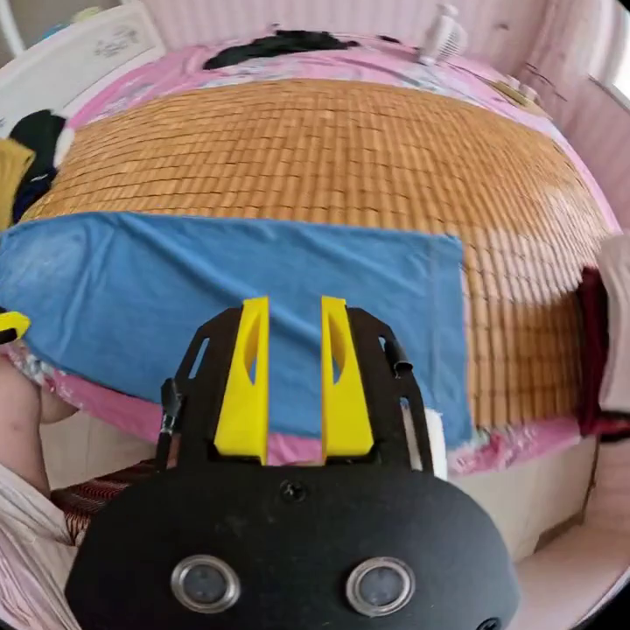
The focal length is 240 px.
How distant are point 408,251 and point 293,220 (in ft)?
0.52

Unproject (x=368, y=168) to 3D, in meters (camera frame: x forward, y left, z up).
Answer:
(0.362, -0.095, 0.243)

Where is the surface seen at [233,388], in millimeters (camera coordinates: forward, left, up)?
(73, 26, -23)

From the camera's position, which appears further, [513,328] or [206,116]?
[206,116]

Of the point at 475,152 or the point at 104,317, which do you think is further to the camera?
the point at 475,152

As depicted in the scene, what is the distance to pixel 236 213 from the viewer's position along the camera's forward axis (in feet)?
1.08

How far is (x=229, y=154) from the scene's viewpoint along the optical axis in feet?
1.26

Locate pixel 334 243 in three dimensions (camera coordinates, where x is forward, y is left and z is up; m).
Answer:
(0.302, -0.026, 0.090)

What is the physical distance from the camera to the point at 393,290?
0.28 metres

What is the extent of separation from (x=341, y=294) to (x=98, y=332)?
1.086ft

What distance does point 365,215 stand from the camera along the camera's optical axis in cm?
32.3

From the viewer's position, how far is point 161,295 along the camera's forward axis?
269 millimetres

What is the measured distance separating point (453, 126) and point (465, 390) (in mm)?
594

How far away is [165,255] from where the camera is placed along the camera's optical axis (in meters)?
0.30

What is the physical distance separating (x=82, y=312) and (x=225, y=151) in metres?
0.39

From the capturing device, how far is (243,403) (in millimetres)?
69

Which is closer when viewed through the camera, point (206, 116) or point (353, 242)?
point (353, 242)

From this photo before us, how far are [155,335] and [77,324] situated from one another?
0.16 m

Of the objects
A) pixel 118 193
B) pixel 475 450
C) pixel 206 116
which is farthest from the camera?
pixel 206 116

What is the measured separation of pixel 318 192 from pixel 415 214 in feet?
0.49

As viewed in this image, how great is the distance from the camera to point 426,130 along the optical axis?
0.41 metres

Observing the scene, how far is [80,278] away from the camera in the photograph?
27.5 centimetres

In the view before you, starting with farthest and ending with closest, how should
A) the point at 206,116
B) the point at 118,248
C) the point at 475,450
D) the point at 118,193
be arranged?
the point at 206,116 > the point at 118,193 > the point at 118,248 > the point at 475,450
